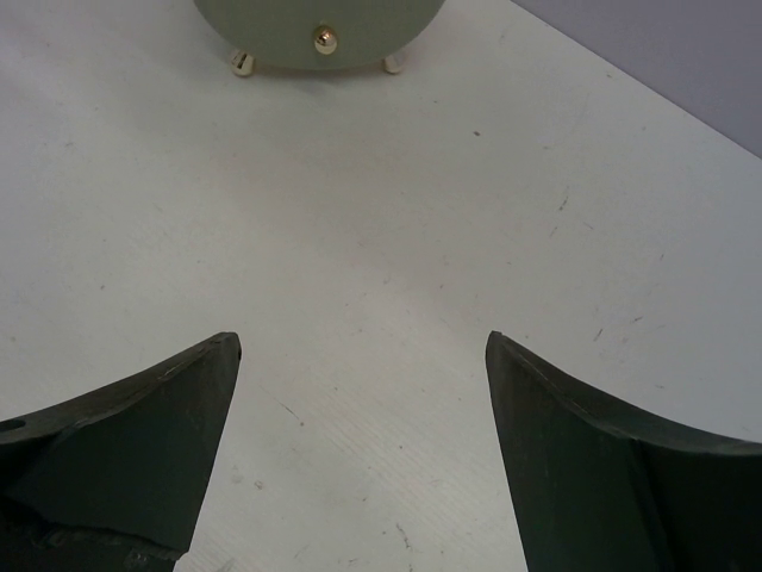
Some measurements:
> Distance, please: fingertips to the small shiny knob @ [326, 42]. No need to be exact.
Distance is 36 centimetres.
